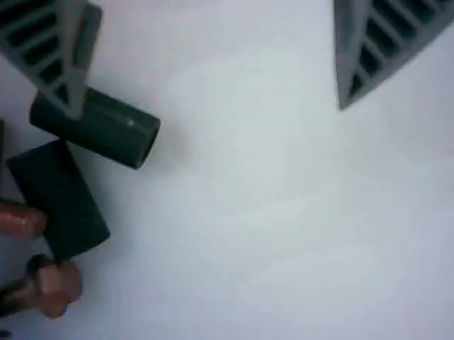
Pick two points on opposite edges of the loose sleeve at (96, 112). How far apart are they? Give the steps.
Physical span ~ 3.1 cm
Edges: (82, 146), (105, 94)
Apparent span = sqrt((105 - 82)**2 + (146 - 94)**2) = 57 px
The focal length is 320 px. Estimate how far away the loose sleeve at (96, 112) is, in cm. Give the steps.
Depth = focal length * physical span / apparent span = 320 * 3.1 / 57 = 17.4 cm
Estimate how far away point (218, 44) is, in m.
0.218
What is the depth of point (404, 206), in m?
0.207
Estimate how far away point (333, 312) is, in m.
0.204
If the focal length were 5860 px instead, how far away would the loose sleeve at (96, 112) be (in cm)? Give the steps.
Depth = focal length * physical span / apparent span = 5860 * 3.1 / 57 = 318.7 cm
